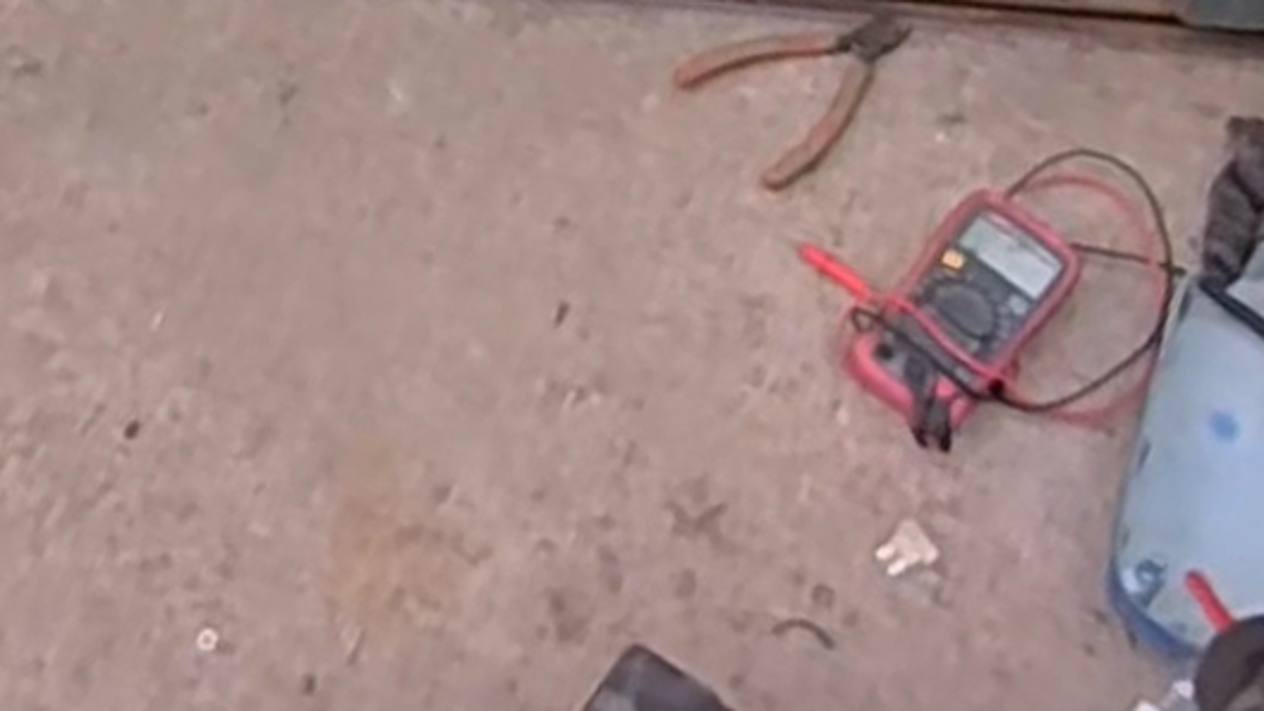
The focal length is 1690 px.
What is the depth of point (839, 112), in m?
1.067
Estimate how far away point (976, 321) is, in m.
0.930
